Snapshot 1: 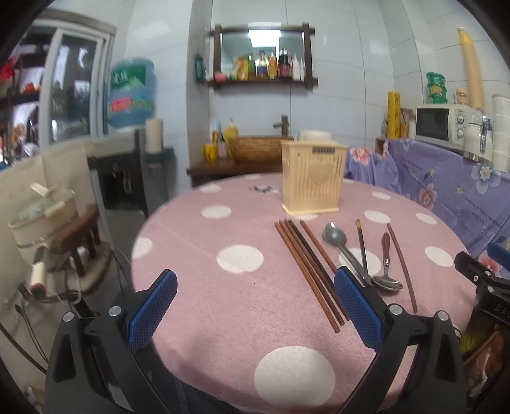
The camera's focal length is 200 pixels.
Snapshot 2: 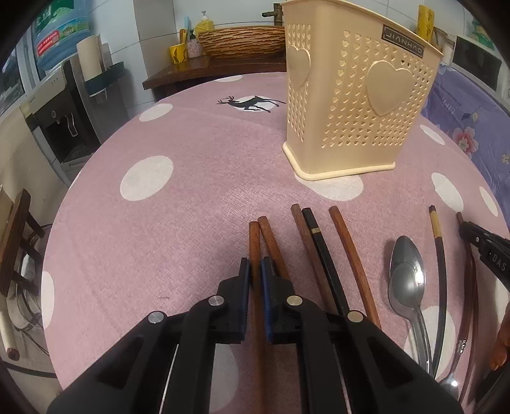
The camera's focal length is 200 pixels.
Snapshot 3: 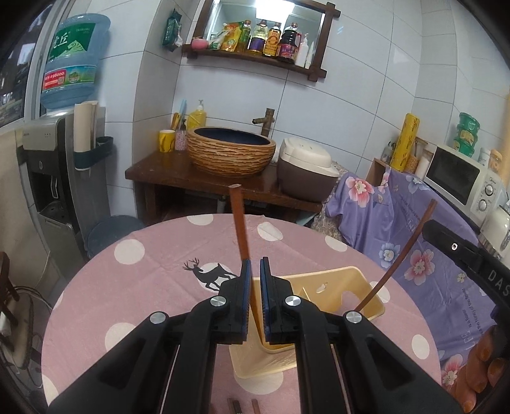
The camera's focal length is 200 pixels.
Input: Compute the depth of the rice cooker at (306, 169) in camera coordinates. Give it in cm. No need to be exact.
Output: 62 centimetres or so.
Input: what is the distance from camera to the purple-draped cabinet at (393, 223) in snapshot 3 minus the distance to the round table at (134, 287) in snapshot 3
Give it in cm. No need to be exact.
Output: Roughly 54 centimetres.
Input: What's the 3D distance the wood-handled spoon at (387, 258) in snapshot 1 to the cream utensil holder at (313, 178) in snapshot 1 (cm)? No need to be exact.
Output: About 22 centimetres, straight-line.
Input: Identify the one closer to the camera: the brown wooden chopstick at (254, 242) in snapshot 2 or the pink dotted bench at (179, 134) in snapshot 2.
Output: Closer: the brown wooden chopstick
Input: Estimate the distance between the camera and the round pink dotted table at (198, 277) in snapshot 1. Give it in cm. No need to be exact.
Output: About 24 centimetres from the camera.
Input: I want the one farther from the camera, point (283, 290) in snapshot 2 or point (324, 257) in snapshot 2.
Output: Point (324, 257) in snapshot 2 is the more distant one.
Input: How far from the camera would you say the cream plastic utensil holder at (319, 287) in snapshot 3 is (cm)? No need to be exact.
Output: That's 20 centimetres.
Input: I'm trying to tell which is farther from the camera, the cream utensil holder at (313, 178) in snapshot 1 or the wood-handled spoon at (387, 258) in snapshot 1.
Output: The cream utensil holder lies farther out.
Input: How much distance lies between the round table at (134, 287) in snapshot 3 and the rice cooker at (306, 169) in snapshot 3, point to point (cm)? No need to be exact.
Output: Around 58 centimetres, point to point.
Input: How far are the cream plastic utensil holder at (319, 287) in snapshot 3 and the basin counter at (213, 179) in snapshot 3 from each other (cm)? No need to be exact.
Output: Somewhere around 58 centimetres.
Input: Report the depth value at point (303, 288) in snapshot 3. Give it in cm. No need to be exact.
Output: Approximately 19 centimetres.
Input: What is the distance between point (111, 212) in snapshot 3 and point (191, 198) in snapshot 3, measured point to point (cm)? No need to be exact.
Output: They're about 46 centimetres apart.
